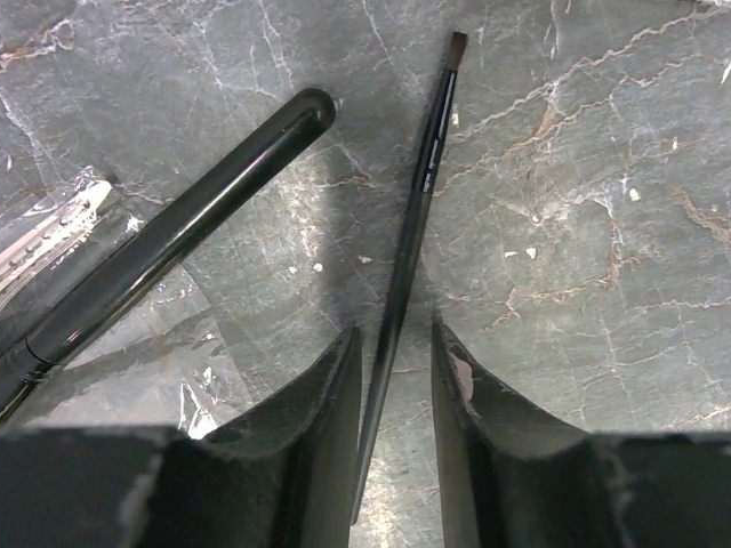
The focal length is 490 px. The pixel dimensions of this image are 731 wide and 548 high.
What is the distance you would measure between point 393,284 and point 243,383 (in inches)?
2.34

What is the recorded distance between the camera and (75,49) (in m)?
0.12

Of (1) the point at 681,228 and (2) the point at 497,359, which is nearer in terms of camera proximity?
(1) the point at 681,228

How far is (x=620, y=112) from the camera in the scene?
0.397 ft

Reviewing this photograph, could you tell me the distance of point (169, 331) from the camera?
154 mm

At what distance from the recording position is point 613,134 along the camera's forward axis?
0.12 metres

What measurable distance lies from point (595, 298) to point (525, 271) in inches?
0.93

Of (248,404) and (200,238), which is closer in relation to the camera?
(200,238)

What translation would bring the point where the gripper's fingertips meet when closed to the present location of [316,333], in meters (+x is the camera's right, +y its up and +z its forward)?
(-0.024, 0.001, 0.003)

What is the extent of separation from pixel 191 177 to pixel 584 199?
0.11 meters

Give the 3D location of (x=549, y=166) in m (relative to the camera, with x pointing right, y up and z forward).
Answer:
(0.049, 0.029, 0.128)

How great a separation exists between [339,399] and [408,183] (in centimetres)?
6.4

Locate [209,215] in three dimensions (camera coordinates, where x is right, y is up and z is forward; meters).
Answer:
(-0.040, 0.015, 0.132)

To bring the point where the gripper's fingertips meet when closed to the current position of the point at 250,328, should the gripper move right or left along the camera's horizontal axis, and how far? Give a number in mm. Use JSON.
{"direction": "left", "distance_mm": 44}

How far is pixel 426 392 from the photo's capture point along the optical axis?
15.9 cm

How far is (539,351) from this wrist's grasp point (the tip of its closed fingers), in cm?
4.5

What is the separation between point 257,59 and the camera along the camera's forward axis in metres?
0.12

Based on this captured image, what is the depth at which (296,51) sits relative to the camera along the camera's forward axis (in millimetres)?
121

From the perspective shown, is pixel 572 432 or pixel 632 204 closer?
pixel 572 432

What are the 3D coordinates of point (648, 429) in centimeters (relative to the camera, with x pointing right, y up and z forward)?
(9.6, -5.3, 16.0)

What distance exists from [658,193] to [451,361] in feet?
0.25

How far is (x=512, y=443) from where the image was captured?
64 millimetres

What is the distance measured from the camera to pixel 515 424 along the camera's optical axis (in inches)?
2.97

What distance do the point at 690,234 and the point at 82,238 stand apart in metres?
0.17

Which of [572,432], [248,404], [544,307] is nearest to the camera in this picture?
[572,432]

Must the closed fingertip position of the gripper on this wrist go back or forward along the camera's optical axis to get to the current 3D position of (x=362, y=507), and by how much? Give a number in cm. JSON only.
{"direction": "forward", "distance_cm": 3.2}

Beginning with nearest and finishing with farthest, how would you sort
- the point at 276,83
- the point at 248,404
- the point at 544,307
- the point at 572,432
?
1. the point at 572,432
2. the point at 276,83
3. the point at 544,307
4. the point at 248,404
